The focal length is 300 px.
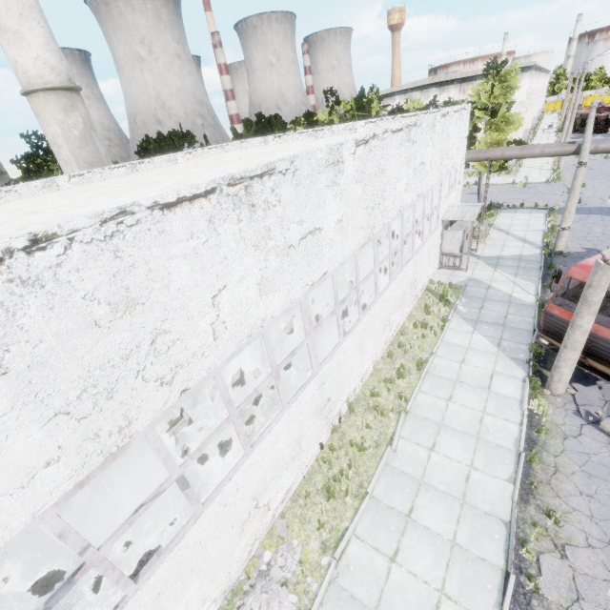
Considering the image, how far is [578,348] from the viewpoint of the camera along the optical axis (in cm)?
852

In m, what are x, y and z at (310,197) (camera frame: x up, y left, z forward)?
(2.27, -0.11, 6.46)

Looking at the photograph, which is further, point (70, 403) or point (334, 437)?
point (334, 437)

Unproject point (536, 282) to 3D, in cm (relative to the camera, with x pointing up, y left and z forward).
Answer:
(111, -1150, 1518)

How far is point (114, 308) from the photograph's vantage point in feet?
12.1

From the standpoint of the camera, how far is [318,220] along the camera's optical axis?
6.88 meters

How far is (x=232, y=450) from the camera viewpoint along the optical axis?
674cm

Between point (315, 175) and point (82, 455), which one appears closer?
point (82, 455)

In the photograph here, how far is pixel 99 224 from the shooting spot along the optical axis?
3.38m

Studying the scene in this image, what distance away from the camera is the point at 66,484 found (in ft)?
11.8

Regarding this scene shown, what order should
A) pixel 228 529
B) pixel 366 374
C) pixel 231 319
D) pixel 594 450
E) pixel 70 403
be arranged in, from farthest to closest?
pixel 366 374 → pixel 594 450 → pixel 228 529 → pixel 231 319 → pixel 70 403

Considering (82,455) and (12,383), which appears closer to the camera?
(12,383)

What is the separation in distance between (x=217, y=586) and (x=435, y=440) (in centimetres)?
648

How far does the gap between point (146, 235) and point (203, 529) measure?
5362 millimetres

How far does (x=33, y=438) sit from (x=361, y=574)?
22.7 ft

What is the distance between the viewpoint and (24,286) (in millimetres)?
2961

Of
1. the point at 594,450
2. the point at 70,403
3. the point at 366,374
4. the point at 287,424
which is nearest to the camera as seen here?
the point at 70,403

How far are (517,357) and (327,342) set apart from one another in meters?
7.17

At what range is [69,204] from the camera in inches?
416

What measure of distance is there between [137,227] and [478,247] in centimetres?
2082

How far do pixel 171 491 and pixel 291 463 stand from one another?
378 centimetres

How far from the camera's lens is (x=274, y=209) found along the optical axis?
18.4 ft

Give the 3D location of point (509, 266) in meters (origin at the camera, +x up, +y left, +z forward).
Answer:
(2.14, -11.35, 16.94)
